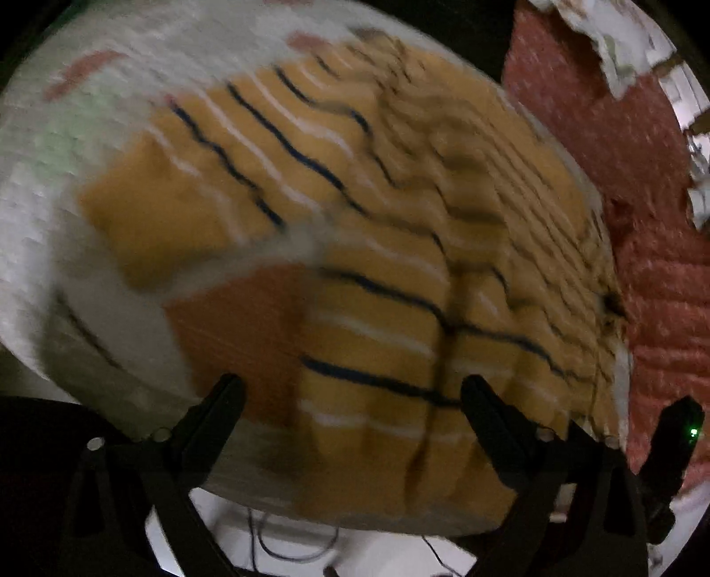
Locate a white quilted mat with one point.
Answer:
(53, 187)

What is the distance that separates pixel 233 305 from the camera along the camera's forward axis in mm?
119

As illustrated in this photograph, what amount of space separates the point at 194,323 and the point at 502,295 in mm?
163

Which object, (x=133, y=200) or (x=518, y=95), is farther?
(x=518, y=95)

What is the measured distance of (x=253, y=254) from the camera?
0.127 metres

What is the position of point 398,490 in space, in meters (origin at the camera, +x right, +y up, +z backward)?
(0.023, -0.098, -0.113)

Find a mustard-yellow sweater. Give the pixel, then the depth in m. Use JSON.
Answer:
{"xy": [400, 249], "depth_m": 0.135}

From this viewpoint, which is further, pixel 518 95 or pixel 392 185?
pixel 518 95

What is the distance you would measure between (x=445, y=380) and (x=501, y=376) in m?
0.044

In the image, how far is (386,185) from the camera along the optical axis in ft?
0.493

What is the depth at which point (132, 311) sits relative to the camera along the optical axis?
3.92 inches

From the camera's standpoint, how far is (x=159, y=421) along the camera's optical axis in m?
0.099

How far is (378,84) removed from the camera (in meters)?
0.157

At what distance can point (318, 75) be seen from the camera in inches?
5.75

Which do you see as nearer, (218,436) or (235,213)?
(218,436)

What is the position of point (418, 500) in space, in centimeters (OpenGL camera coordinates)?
(3.5, -11.0, -11.6)

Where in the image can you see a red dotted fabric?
(657, 249)

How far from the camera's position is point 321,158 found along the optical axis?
0.137 metres

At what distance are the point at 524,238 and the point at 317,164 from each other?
193 millimetres

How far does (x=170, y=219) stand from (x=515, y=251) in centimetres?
24.3
